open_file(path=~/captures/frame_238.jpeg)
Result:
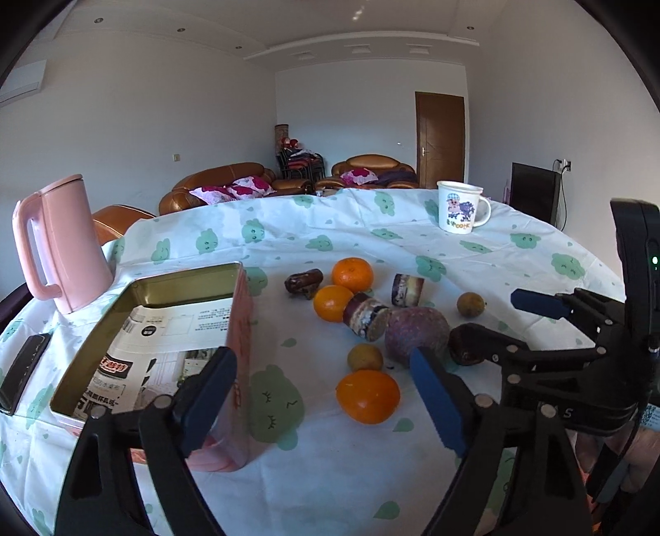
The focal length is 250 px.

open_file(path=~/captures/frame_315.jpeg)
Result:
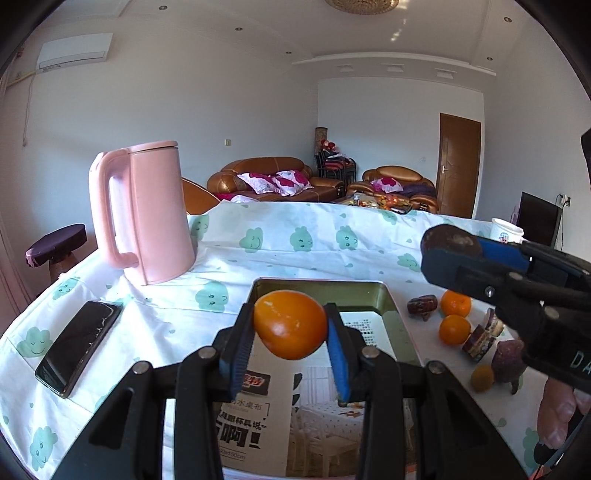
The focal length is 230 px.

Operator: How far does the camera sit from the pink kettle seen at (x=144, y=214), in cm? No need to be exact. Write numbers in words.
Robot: twenty-seven centimetres
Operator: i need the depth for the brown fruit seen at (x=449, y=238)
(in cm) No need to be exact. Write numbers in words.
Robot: ten centimetres
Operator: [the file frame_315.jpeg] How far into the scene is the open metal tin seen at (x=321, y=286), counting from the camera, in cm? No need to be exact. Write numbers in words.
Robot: twenty-five centimetres
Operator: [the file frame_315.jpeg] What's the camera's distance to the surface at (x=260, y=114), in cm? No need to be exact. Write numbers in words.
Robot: three hundred centimetres
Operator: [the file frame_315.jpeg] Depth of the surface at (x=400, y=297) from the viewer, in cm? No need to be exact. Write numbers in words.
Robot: twenty-nine centimetres
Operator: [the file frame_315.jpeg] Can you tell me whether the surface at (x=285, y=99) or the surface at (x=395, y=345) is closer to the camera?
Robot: the surface at (x=395, y=345)
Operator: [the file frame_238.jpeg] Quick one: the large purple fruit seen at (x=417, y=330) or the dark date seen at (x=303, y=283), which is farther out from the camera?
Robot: the dark date
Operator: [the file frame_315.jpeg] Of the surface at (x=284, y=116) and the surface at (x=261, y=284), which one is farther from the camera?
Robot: the surface at (x=284, y=116)
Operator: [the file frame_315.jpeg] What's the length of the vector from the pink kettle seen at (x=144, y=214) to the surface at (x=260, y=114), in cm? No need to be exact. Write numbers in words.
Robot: three hundred forty-four centimetres
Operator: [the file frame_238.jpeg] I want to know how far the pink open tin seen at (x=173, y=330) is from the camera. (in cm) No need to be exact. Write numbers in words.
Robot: twenty-three centimetres
